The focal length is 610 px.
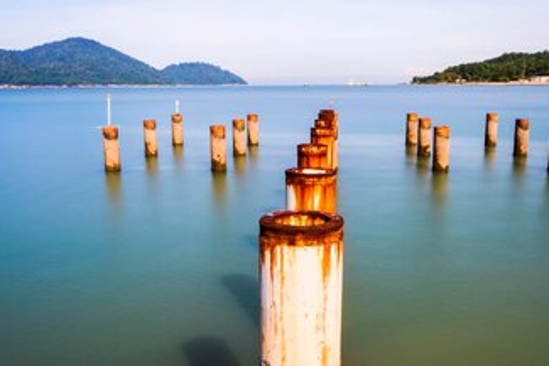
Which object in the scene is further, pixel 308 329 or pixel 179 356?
pixel 179 356

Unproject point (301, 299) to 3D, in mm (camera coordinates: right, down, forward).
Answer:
(156, 663, 3440)

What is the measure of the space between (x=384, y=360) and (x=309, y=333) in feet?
10.7

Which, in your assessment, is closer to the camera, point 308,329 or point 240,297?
point 308,329

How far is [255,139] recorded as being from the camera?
28.1 m

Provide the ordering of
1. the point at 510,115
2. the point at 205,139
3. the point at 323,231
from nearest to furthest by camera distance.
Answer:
the point at 323,231 → the point at 205,139 → the point at 510,115

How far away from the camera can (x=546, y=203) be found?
15053 millimetres

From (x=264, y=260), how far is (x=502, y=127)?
147 ft

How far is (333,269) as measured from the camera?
3454 millimetres

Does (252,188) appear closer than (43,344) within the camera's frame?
No

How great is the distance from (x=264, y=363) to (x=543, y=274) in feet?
23.6

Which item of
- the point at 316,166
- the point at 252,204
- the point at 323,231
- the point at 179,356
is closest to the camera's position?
the point at 323,231

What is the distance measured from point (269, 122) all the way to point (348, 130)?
11.1m

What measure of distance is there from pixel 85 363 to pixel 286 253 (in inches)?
159

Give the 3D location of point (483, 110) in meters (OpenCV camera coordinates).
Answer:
(21.14, -7.28, 61.20)

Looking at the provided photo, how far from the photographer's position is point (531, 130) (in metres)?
37.1

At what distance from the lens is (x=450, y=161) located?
2337cm

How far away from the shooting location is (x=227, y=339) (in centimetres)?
709

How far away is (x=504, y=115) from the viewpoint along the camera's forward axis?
5532 centimetres

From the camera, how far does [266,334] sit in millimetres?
3621

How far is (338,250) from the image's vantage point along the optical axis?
3.50 meters

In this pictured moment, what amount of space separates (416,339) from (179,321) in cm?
293

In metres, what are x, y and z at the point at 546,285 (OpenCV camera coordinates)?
(4.03, 1.53, 8.86)
